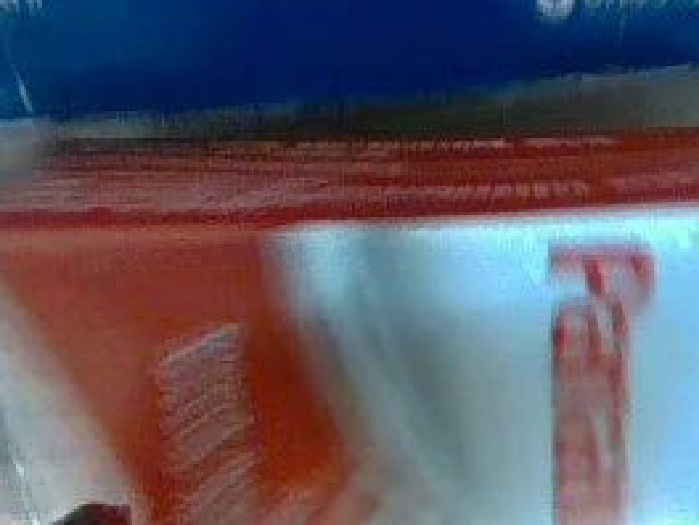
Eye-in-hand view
[request] Is it the spot at (541,324) or the spot at (144,157) that's farther from the camera?
[reply] The spot at (144,157).
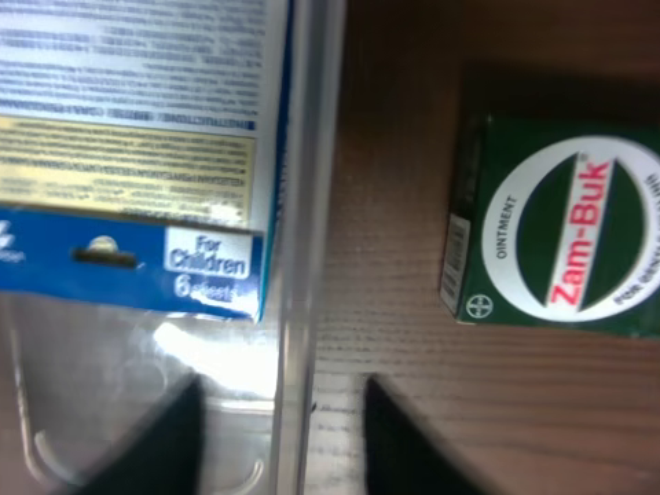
[request] Is it the spot at (462,249) or the spot at (190,442) that's farther from the camera?
[reply] The spot at (462,249).
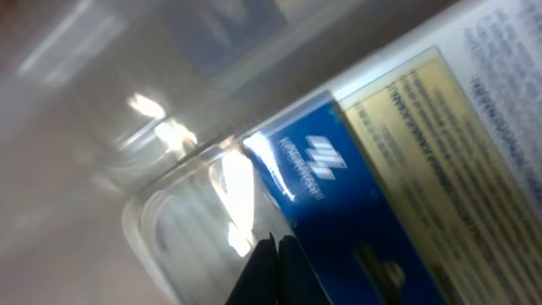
[request] Is it the spot at (152,39) or the spot at (401,250) that's farther from the camera?
[reply] The spot at (152,39).
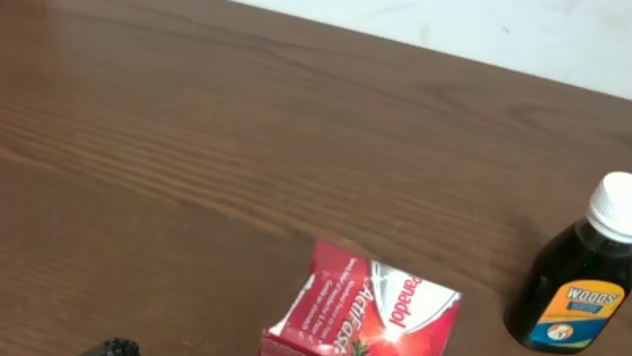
[request] Is it the spot at (408,271) or the spot at (49,86) that's farther from the camera?
[reply] The spot at (49,86).
